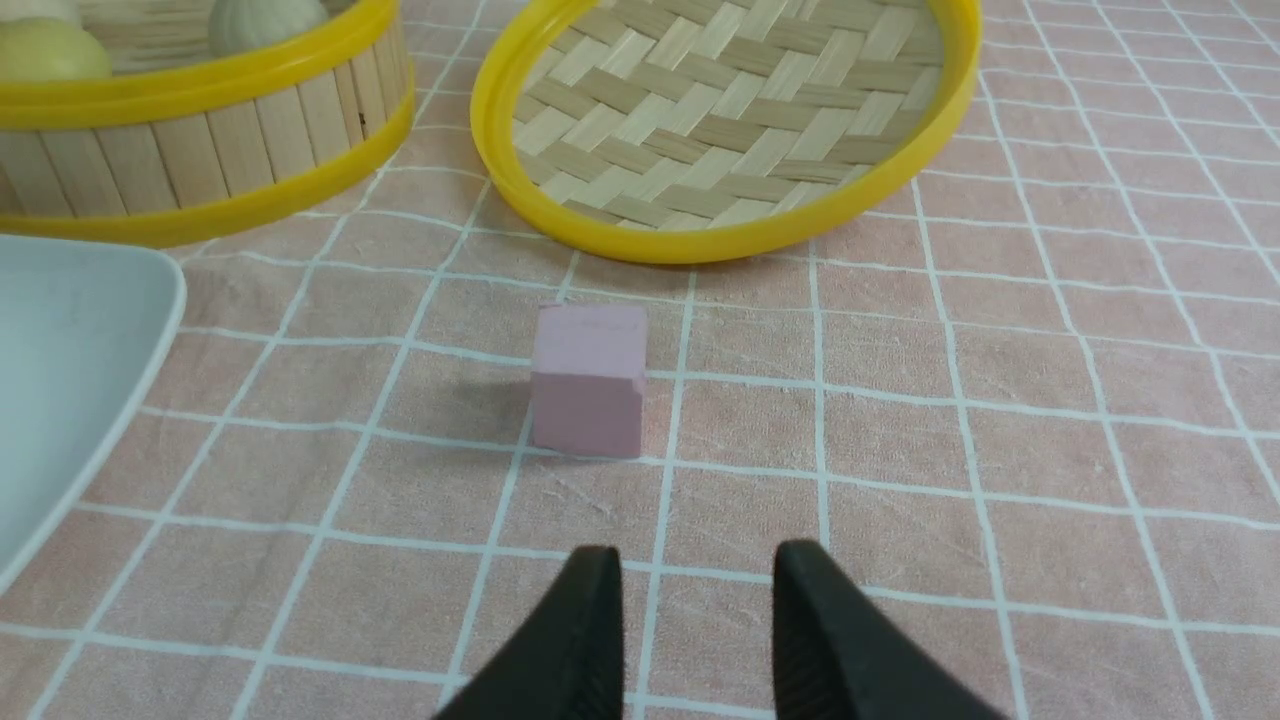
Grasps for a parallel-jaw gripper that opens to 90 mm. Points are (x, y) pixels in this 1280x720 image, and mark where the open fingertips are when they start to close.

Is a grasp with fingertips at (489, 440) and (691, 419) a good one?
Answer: Yes

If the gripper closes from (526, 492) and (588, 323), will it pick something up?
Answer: Yes

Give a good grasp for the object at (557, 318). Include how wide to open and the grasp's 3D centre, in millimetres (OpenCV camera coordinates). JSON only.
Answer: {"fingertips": [[505, 399], [677, 404]], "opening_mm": 55, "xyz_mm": [-22, 8, 291]}

